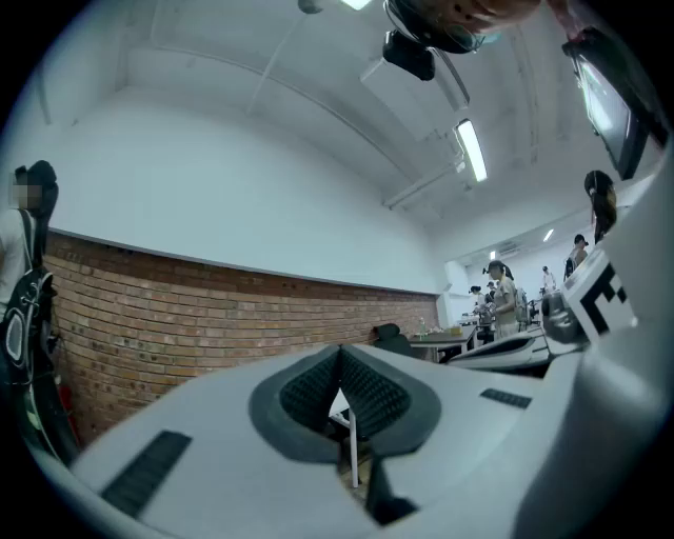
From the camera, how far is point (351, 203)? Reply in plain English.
Estimated at 173 cm.

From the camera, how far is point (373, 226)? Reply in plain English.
Estimated at 188 cm.

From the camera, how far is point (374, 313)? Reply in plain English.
Estimated at 165 cm.

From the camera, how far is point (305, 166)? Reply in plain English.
Estimated at 142 cm.

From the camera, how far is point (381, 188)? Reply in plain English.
Estimated at 241 cm.

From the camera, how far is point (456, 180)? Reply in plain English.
Estimated at 225 cm.

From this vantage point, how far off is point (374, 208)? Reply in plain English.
Roughly 204 cm.

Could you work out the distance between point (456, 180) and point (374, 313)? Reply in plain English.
Somewhere around 277 cm.

